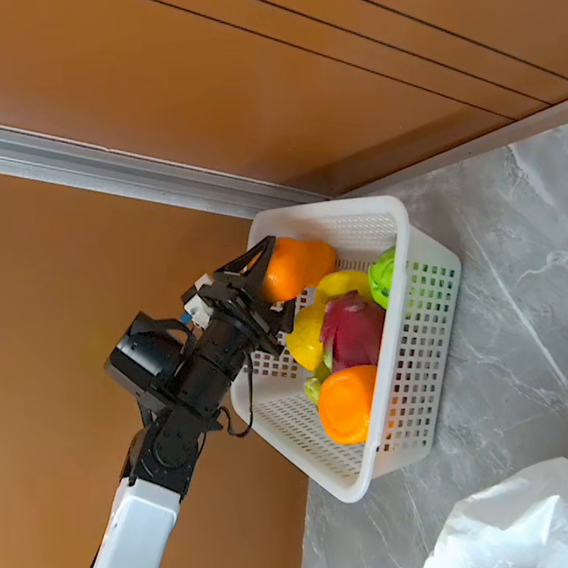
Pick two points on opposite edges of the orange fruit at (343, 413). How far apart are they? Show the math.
Actual size ≈ 6.7 cm
Opposite edges: (340, 443), (350, 368)
Size in the image = sqrt((350 - 340)^2 + (443 - 368)^2) = 76 px
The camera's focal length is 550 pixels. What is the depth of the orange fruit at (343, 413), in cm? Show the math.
Distance = focal length * actual size / size in the image = 550 * 6.7 / 76 = 48.5 cm
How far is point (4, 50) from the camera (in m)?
0.481
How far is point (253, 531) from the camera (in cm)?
80.2
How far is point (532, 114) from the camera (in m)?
0.498
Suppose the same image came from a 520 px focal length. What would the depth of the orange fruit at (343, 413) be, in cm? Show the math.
Distance = focal length * actual size / size in the image = 520 * 6.7 / 76 = 45.8 cm
